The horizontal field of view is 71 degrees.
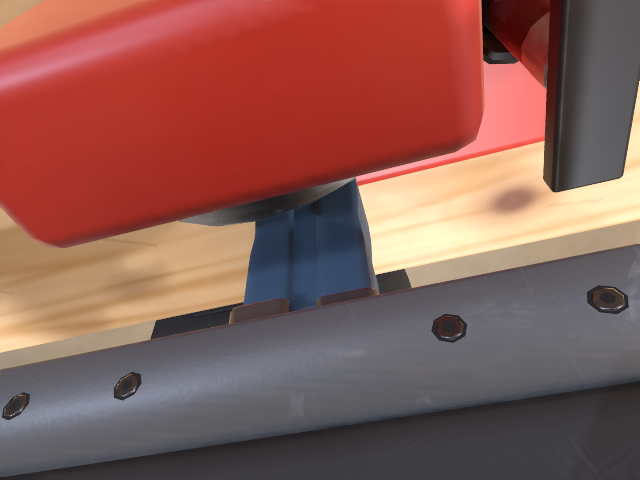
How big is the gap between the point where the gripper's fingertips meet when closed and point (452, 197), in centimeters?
7.5

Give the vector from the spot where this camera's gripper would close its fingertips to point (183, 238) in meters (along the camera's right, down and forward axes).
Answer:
(-0.061, 0.028, 0.055)

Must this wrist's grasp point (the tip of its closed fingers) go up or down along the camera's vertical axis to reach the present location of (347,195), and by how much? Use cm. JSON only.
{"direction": "down", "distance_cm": 1.8}

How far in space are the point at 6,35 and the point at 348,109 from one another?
0.184 ft

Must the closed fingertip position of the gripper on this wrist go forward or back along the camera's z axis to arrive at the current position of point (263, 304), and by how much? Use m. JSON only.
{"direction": "back", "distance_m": 0.064}

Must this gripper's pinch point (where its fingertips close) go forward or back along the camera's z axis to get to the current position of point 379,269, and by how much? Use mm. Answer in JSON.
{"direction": "forward", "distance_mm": 72}

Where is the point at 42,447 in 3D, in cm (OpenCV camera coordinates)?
(-4.1, 3.1, 6.7)

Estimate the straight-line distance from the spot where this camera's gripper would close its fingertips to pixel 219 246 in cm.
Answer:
8.1

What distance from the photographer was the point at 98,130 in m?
0.066

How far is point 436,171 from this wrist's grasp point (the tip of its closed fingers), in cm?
6.1

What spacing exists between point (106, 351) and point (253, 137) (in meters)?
0.045

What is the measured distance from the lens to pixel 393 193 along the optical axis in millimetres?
193

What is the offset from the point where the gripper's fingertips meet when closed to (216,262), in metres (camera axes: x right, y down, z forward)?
(-0.049, 0.040, 0.066)

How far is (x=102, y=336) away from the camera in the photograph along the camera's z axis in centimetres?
173.1

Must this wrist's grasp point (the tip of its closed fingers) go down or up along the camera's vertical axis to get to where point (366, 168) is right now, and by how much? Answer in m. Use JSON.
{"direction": "down", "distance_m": 0.017}

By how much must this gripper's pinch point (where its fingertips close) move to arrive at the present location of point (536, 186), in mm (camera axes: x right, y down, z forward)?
(95, 6, 40)

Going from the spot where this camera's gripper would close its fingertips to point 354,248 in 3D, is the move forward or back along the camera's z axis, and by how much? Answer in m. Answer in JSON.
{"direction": "back", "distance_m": 0.054}

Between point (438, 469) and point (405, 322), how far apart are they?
0.021 meters

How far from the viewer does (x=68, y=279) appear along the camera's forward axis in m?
0.224

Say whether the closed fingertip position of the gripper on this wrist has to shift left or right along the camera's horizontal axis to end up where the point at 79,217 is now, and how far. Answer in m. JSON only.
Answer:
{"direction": "left", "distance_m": 0.039}
